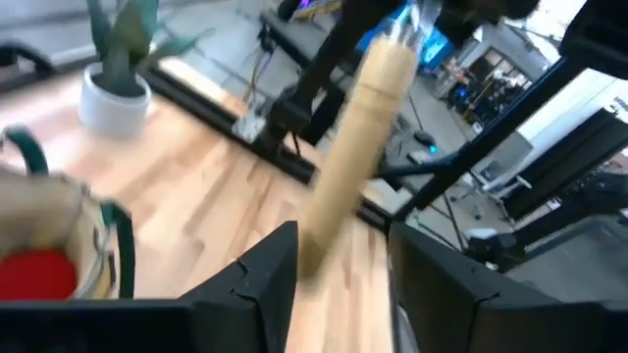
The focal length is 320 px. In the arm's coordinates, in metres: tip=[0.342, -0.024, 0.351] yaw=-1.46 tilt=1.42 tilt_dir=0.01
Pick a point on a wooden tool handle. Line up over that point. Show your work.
Wooden tool handle: at (363, 146)
Where the gripper would land: (345, 235)
Gap right in the image ≈ -0.011 m (measured in the arm's xy plane; from this camera angle, the point appears right of the landing spot)
Gap up in the image ≈ 0.013 m
Image right, in the arm's axes = (cos(yaw), sin(yaw)) = (cos(-1.46), sin(-1.46)) = (0.111, -0.994)
Image up, in the arm's axes = (-sin(yaw), cos(yaw)) = (0.994, 0.111)
Move = gap right × image right + gap up × image up = -0.011 × (0.111, -0.994) + 0.013 × (0.994, 0.111) = (0.012, 0.012) m
Target = tip + move = (0.342, -0.024) + (0.012, 0.012) = (0.354, -0.012) m
Distance to move = √(0.012² + 0.012²) = 0.017 m
Lined up before moving (within 0.02 m)? 0.017 < 0.02, so yes
